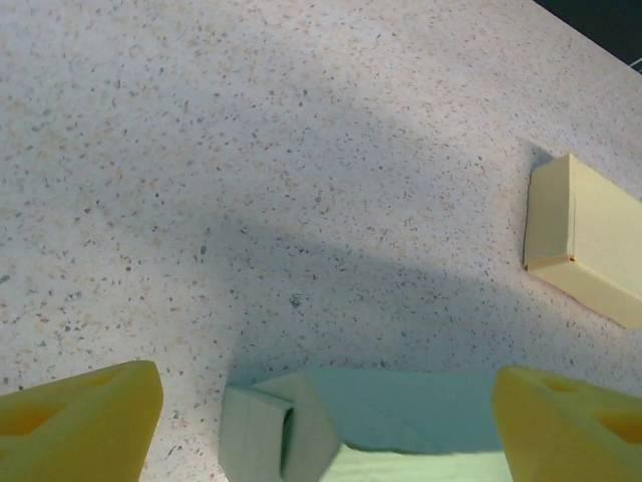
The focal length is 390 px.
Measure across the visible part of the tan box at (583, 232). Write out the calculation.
Physical size ≈ 12.2 cm
Edges: (583, 165), (583, 303)
Size in the image = 303 − 165 = 138 px
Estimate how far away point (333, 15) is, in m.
0.322
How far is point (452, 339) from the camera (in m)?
0.286
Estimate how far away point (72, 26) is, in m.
0.232
